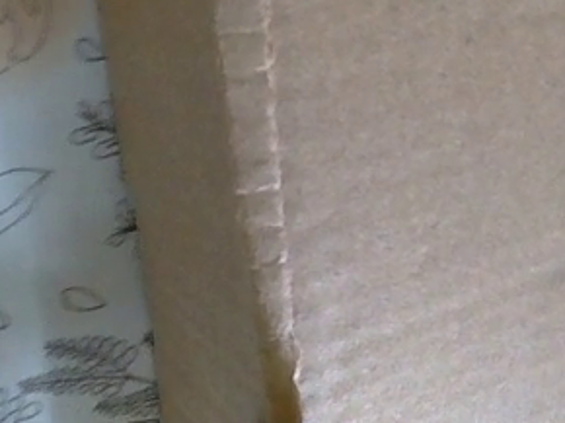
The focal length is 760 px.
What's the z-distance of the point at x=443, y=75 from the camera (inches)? Somewhere near 4 in.
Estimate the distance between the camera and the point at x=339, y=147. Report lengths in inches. I'd say 4 in.
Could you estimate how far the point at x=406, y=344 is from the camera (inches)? I'd say 4 in.
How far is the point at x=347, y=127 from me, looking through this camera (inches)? I'd say 4 in.
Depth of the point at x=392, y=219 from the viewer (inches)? Approximately 4 in.
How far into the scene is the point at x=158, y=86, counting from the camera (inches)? About 4 in.
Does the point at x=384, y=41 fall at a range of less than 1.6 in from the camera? no
